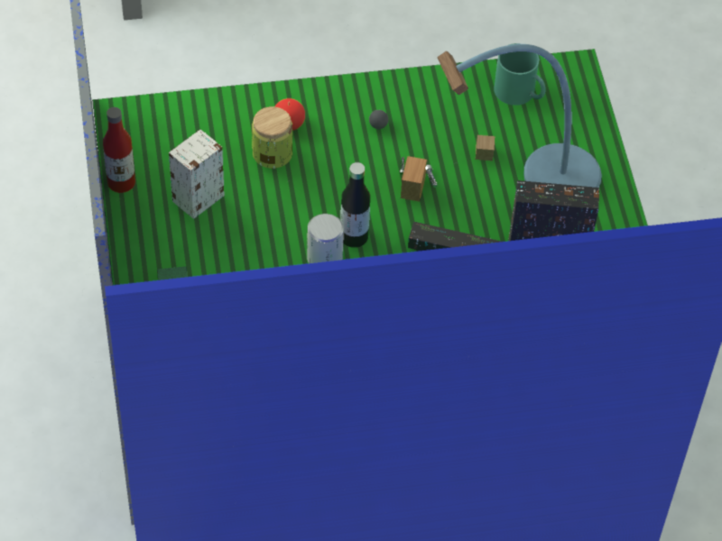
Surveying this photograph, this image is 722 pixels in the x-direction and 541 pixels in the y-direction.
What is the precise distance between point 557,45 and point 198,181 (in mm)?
1709

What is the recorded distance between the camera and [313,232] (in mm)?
4179

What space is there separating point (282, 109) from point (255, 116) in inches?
2.34

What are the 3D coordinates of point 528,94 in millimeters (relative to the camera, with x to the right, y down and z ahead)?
(371, -391, 4522)

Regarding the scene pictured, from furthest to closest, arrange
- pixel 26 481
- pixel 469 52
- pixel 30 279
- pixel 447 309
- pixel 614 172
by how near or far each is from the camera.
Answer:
pixel 469 52 → pixel 30 279 → pixel 26 481 → pixel 614 172 → pixel 447 309

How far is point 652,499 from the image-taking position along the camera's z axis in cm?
443.4

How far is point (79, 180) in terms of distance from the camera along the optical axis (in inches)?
209.19

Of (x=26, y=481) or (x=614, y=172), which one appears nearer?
(x=614, y=172)

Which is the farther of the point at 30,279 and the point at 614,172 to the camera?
the point at 30,279

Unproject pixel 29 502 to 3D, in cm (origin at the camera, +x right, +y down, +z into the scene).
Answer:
(-77.4, 54.2, 475.6)

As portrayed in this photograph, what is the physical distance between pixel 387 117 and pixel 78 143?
1221mm

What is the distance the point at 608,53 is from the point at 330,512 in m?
1.916

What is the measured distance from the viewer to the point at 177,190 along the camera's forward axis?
4.300 m

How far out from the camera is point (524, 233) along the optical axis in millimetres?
4207

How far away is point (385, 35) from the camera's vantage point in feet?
18.510

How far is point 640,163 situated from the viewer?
5.404 m

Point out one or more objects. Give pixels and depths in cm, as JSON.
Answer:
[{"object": "jar", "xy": [272, 137], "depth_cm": 432.6}, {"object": "bottle", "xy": [118, 154], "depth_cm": 425.6}]

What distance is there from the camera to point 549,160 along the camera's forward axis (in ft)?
14.518
